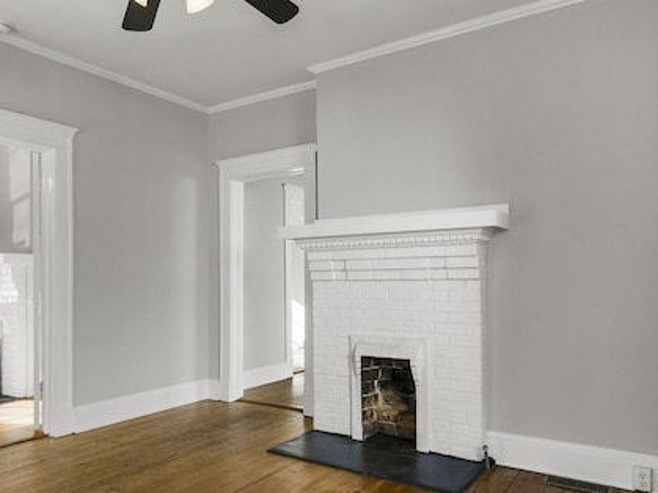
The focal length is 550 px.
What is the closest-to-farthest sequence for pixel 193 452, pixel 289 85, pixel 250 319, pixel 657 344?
pixel 657 344
pixel 193 452
pixel 289 85
pixel 250 319

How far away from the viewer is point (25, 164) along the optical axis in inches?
224

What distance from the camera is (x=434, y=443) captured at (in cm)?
332

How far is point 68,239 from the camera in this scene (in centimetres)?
393

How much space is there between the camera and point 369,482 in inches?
115

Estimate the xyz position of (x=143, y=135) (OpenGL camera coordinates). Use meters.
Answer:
(-1.53, 0.91, -4.56)

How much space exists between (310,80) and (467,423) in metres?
2.84

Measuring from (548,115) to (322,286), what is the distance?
1782 mm

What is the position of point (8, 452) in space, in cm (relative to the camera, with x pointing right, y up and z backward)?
(-207, -134, -343)

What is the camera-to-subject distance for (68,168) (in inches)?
156

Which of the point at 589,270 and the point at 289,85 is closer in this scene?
the point at 589,270

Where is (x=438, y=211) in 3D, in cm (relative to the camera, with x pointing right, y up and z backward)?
(70, 22, -353)

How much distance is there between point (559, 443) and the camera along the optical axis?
10.0 ft

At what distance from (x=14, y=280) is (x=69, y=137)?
6.98 feet

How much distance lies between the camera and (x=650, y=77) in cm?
297

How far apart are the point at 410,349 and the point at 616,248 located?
1.29 metres

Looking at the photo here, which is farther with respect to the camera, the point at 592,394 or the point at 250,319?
the point at 250,319

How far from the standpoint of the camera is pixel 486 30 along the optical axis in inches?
137

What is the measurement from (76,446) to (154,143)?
2467mm

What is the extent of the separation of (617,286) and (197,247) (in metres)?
3.42

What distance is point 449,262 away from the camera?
3.31 metres

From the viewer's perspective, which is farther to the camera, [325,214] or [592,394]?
[325,214]

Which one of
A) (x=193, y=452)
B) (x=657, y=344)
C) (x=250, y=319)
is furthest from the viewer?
(x=250, y=319)
